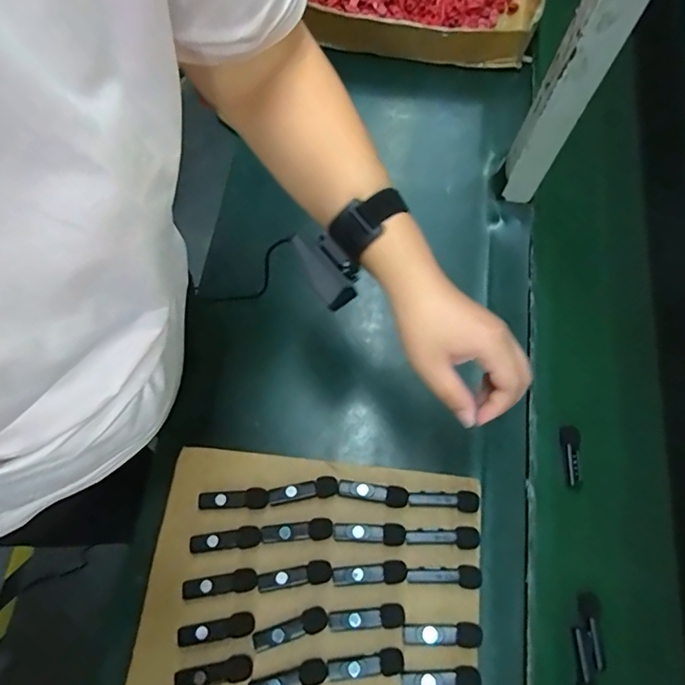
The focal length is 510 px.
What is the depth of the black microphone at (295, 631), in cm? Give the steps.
Opposite edges: (253, 644), (327, 615)
True span across the view ≈ 6.8 cm
Span in the image = sqrt((327 - 253)^2 + (644 - 615)^2) = 79 px
Distance = focal length * true span / span in the image = 510 * 6.8 / 79 = 43.9 cm
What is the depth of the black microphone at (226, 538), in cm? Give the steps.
Opposite edges: (189, 544), (262, 535)
True span across the view ≈ 6.7 cm
Span in the image = sqrt((262 - 189)^2 + (544 - 535)^2) = 74 px
Distance = focal length * true span / span in the image = 510 * 6.7 / 74 = 46.2 cm
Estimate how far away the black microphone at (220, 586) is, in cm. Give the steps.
Opposite edges: (182, 591), (258, 578)
True span across the view ≈ 6.8 cm
Span in the image = sqrt((258 - 182)^2 + (591 - 578)^2) = 77 px
Distance = focal length * true span / span in the image = 510 * 6.8 / 77 = 45.0 cm
